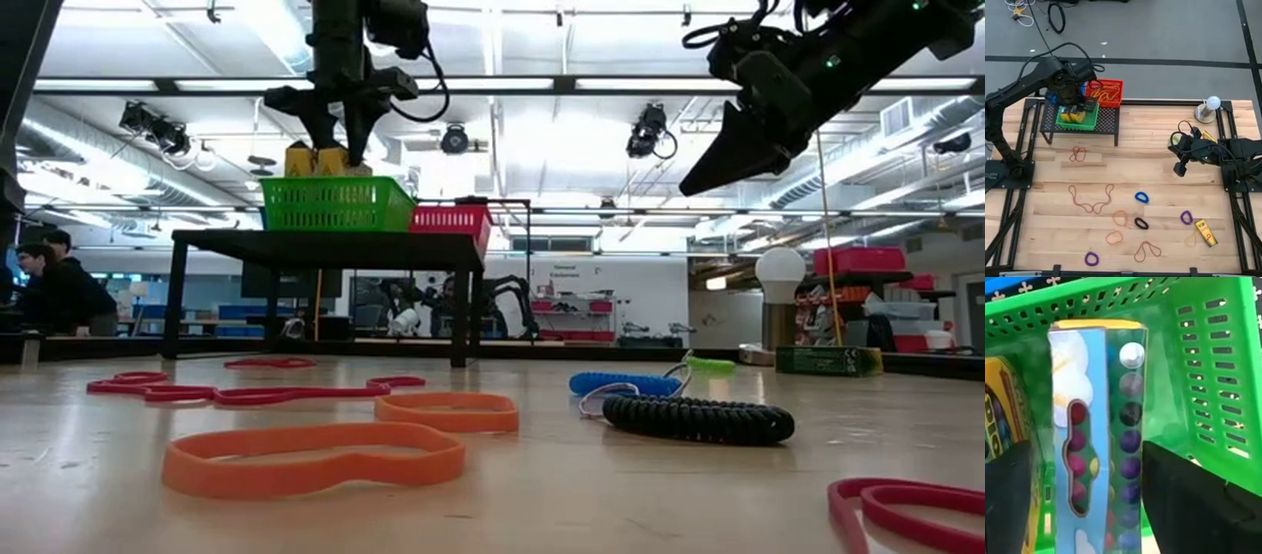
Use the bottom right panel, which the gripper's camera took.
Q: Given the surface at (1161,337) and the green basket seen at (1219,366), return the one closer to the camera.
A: I'd say the green basket seen at (1219,366).
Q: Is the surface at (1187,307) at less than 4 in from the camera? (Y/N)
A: N.
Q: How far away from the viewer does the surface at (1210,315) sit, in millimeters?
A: 154 mm, roughly.
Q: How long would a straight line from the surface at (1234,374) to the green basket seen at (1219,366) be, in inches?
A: Around 0.4 in.
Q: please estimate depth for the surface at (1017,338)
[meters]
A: The camera is 0.170 m from the surface at (1017,338).
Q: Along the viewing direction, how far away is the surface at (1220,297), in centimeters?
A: I'd say 14.4 cm.
